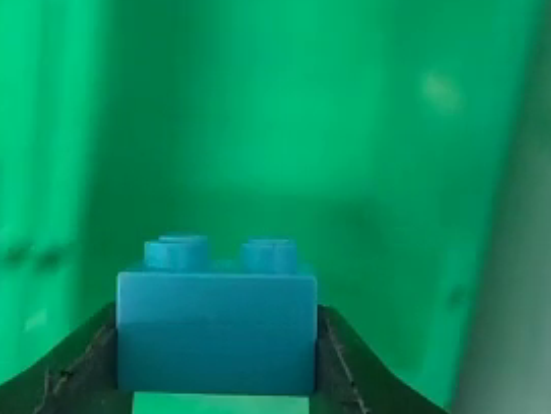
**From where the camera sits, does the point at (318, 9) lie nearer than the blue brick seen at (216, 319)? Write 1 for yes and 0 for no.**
0

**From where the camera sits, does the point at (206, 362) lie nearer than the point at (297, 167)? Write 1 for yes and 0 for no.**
1

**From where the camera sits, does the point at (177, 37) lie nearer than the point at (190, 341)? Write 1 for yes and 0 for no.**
0

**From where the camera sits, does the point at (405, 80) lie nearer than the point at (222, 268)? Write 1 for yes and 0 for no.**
0

